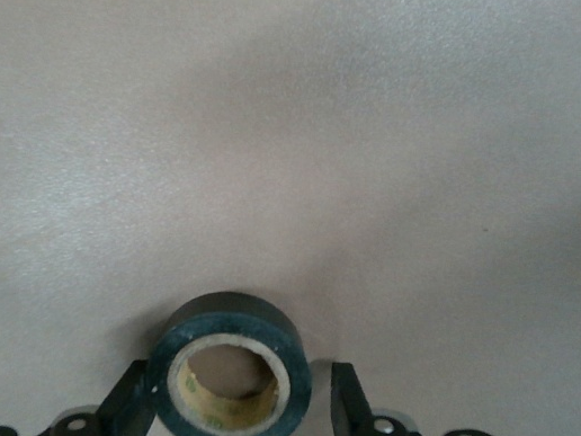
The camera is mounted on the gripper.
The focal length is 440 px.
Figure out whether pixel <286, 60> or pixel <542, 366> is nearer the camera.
pixel <286, 60>
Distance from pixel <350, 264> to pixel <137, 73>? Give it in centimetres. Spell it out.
nine centimetres
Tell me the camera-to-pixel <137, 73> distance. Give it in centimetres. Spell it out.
thirteen centimetres
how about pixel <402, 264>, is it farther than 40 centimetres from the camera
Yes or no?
no
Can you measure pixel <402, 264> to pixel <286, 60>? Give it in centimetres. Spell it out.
eight centimetres
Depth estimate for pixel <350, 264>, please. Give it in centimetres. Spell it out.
fifteen centimetres
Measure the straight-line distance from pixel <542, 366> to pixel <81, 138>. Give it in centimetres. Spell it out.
eighteen centimetres
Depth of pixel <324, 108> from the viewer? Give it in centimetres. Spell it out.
fourteen centimetres
